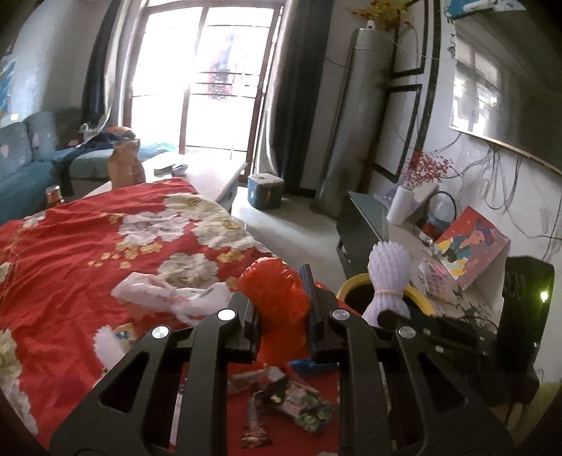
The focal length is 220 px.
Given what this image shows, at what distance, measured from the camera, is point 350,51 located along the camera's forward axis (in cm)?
134.7

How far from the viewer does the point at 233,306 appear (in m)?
0.086

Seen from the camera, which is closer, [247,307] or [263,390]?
[247,307]

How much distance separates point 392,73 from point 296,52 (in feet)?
2.886

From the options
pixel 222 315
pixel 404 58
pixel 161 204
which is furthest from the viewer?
pixel 404 58

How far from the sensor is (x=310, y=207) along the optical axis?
2.047 metres

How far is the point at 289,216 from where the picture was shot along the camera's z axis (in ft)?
5.998

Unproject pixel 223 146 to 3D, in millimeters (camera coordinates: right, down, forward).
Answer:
(-633, -854, 2228)

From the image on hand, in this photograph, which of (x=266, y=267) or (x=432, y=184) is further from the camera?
(x=432, y=184)

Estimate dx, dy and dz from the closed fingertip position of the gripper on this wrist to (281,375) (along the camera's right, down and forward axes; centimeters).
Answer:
(0.0, 13.6, 6.9)

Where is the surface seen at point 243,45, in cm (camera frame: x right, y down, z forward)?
(-38.8, -186.1, 167.5)

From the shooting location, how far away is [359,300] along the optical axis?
0.496 m

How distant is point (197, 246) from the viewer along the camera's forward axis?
14.90 inches

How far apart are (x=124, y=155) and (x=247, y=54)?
1.806m

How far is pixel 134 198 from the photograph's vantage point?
19.59 inches

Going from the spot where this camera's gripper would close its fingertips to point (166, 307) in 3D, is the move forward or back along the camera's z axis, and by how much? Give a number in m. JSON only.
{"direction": "forward", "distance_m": 0.081}

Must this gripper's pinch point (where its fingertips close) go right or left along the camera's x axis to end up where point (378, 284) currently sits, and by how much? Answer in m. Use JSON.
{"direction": "right", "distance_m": 0.097}

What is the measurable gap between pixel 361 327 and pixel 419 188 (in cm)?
128.7

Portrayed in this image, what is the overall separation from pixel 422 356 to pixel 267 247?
1.373 m

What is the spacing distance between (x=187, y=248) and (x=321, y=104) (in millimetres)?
1879

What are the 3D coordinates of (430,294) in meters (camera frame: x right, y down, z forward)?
(0.481, 0.228, 0.549)

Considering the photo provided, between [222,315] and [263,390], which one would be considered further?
[263,390]

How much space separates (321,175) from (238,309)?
1.943 m

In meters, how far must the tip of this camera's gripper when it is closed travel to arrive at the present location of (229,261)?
0.246

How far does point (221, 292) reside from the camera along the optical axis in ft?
0.726

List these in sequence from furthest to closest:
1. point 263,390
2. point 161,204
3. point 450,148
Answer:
point 450,148 > point 161,204 > point 263,390

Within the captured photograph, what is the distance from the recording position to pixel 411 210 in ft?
3.447
